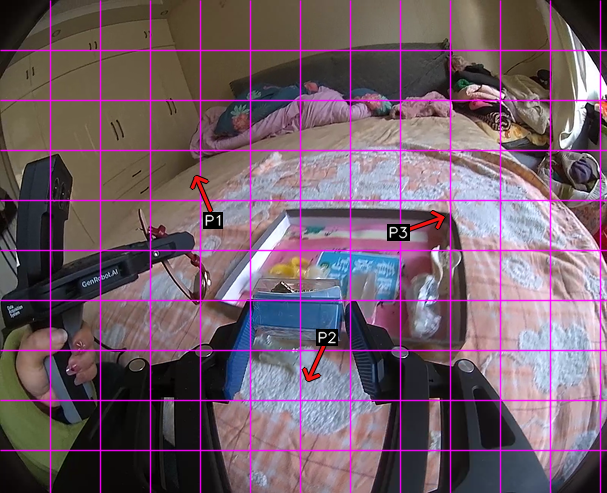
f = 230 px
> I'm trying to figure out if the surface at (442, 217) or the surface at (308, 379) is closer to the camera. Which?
The surface at (308, 379).
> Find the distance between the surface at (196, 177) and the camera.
Approx. 1.144 m.
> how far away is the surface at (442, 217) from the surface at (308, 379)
Approx. 0.299 m.
